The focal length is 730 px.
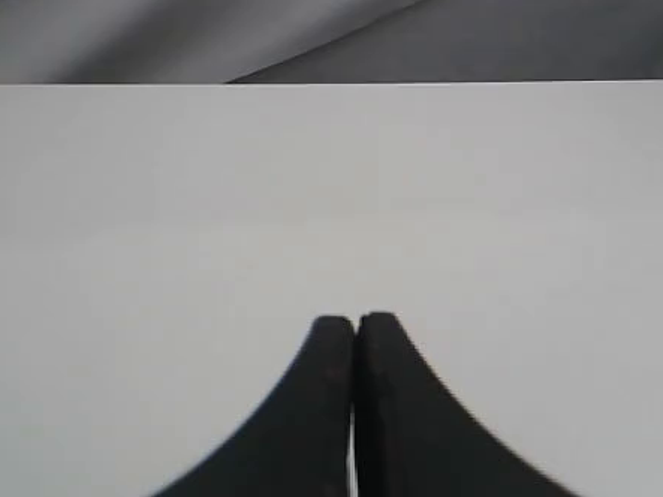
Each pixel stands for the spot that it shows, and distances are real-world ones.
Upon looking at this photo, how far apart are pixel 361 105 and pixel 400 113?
36mm

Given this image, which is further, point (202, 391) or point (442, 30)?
point (442, 30)

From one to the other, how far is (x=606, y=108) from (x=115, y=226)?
16.63 inches

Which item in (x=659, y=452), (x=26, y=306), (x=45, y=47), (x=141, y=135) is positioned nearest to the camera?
(x=659, y=452)

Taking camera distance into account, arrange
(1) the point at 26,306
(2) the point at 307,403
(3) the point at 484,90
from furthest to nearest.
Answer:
(3) the point at 484,90 > (1) the point at 26,306 > (2) the point at 307,403

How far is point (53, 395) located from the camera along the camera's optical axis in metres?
0.38

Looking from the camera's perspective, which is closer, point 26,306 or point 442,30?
point 26,306

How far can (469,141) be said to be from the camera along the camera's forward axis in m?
0.59

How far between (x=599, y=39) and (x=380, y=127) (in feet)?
1.67

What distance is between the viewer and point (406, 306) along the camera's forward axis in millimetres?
425

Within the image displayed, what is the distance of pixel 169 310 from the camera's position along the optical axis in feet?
1.40

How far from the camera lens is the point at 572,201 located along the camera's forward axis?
51.3cm

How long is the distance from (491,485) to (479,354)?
1.083ft

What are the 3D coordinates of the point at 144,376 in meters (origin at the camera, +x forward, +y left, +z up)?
(0.385, 0.095, -0.065)

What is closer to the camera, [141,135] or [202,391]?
[202,391]

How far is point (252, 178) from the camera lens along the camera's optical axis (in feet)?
1.78

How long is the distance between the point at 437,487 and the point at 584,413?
31.4 centimetres

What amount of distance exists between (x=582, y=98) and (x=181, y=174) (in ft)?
1.19

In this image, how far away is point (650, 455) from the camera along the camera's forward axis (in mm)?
337

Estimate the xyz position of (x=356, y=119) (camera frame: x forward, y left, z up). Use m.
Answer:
(0.620, -0.022, 0.110)

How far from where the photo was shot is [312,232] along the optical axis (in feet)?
1.59

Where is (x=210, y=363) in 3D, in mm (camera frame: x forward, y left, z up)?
(392, 63, -59)

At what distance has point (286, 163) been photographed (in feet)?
1.84
